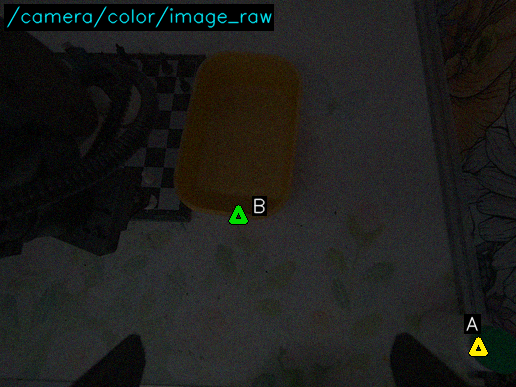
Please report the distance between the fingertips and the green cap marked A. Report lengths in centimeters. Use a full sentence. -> Distance from the claw tips to the green cap marked A is estimated at 28.7 centimetres.
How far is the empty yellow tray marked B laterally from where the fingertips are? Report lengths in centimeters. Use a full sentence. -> The lateral shift required before the jaws line up with the empty yellow tray marked B is 3.5 centimetres to the left.
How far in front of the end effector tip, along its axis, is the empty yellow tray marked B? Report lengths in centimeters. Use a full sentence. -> The approach depth from the fingertips to the empty yellow tray marked B is about 23.2 centimetres.
